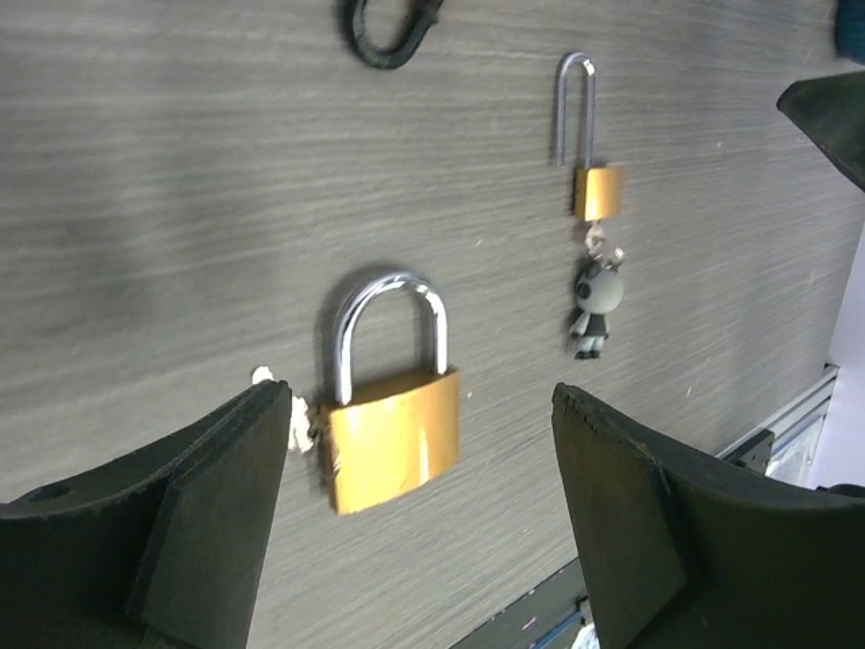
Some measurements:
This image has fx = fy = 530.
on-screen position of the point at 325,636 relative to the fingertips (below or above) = below
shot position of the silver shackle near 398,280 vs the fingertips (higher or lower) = higher
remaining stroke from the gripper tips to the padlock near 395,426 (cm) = 3.1
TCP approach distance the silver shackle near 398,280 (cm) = 7.2
